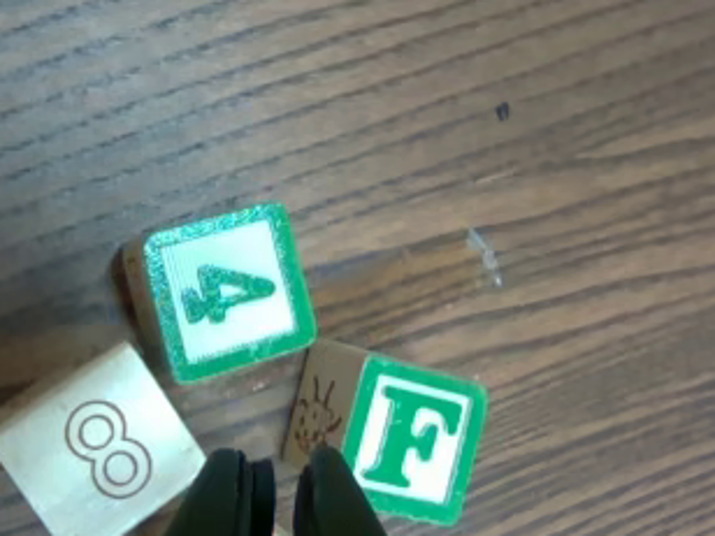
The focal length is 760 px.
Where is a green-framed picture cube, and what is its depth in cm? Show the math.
Pixel: (224, 312)
Opposite edges: (201, 222), (240, 368)
Apparent size = √((240 − 201)² + (368 − 222)²) = 151 px
Actual size ≈ 2.9 cm
Distance from the camera = focal length × actual size / apparent size = 760 × 2.9 / 151 = 14.6 cm
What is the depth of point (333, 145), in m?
0.185
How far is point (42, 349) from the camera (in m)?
0.163
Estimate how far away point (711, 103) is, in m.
0.219
